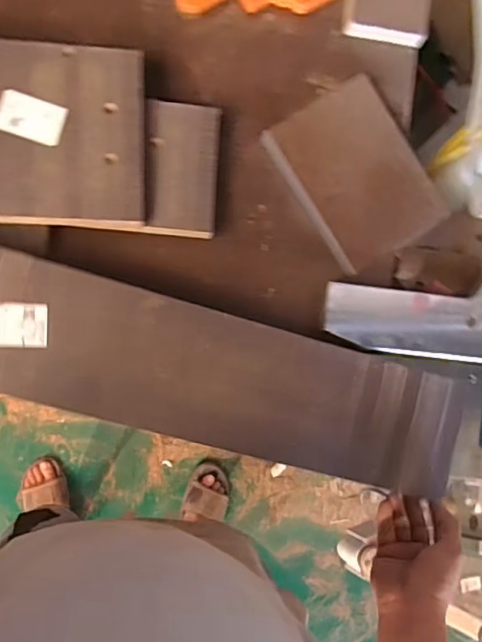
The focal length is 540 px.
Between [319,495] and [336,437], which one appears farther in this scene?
[319,495]

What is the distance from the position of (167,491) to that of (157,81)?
1.026 metres

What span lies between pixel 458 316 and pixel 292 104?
1.028ft

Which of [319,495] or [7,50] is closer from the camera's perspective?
[7,50]

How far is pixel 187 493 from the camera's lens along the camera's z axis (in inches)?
53.26

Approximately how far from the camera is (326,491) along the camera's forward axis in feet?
4.765

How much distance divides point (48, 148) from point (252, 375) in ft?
1.007

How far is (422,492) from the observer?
587 millimetres

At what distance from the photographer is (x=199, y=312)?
1.844 feet

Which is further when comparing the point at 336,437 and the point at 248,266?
the point at 248,266

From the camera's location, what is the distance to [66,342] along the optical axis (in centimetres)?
52.6

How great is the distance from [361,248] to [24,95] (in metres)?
0.397

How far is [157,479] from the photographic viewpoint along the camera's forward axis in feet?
4.499

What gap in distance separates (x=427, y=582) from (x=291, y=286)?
1.142 feet

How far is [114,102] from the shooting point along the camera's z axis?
588 mm

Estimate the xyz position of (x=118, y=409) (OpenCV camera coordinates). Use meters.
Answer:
(-0.124, 0.094, 0.524)

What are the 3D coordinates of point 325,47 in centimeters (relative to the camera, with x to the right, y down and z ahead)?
(9.5, -30.8, 70.8)

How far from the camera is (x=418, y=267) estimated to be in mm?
1068

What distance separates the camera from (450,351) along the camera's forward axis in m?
0.641

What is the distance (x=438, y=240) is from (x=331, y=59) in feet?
1.825

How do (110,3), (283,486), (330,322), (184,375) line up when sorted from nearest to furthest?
(184,375), (330,322), (110,3), (283,486)

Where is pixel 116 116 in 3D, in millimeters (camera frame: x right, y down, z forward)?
(-130, -199, 588)

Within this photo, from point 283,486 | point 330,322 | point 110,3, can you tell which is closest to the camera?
point 330,322
